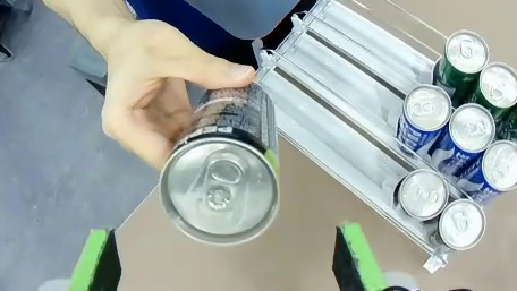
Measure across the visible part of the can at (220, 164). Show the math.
Real size ≈ 4.7 cm
Endpoints: (166, 165), (277, 163)
Size in pixels = √((277 - 166)² + (165 - 163)²) = 111 px
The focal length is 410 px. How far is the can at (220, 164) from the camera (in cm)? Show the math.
Depth = focal length · real size / size in pixels = 410 · 4.7 / 111 = 17.4 cm
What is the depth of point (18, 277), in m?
1.641
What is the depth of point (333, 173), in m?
0.536
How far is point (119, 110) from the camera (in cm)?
25.0
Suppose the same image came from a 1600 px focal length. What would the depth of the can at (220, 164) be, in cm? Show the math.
Depth = focal length · real size / size in pixels = 1600 · 4.7 / 111 = 67.7 cm
